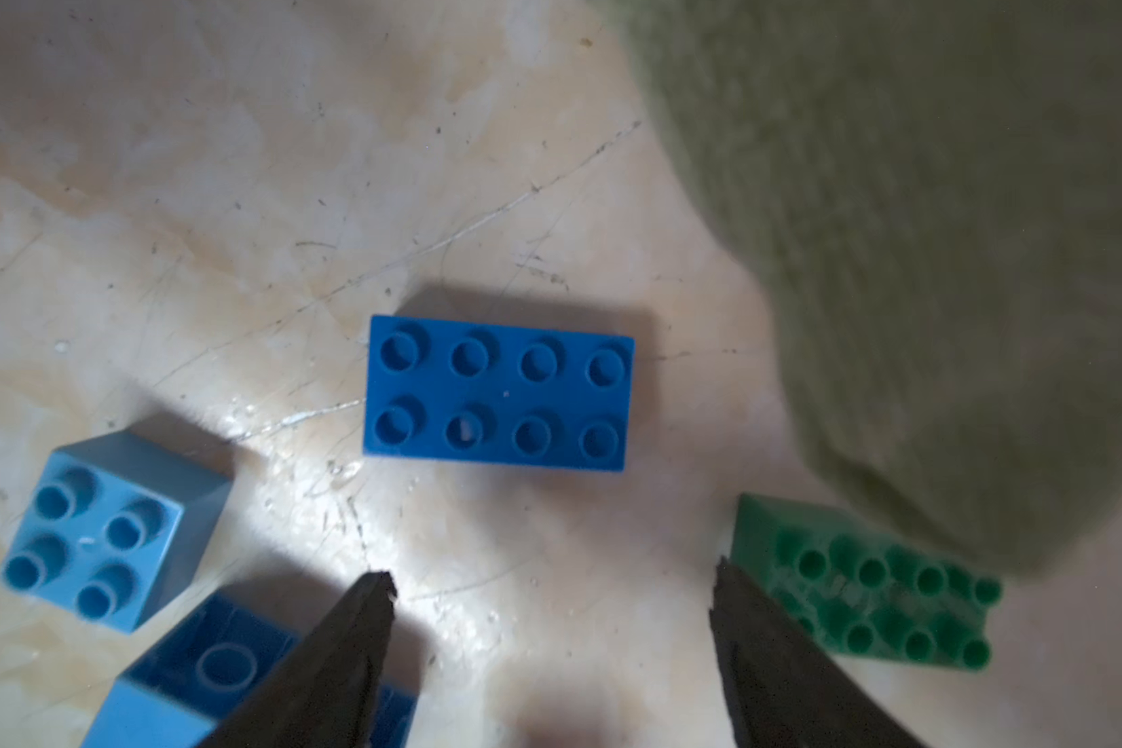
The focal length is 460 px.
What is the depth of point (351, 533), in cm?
12.9
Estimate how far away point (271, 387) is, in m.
0.126
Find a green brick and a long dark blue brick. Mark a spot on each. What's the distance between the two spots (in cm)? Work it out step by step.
Green brick: at (863, 582), depth ≈ 11.9 cm
Long dark blue brick: at (497, 395), depth ≈ 11.2 cm
Offset across the image ≈ 10.5 cm
Depth offset = 11.9 - 11.2 = 0.7 cm
Distance = sqrt(offset across the image^2 + depth offset^2) = sqrt(10.5^2 + 0.7^2) = 10.5 cm
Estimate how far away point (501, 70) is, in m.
0.127
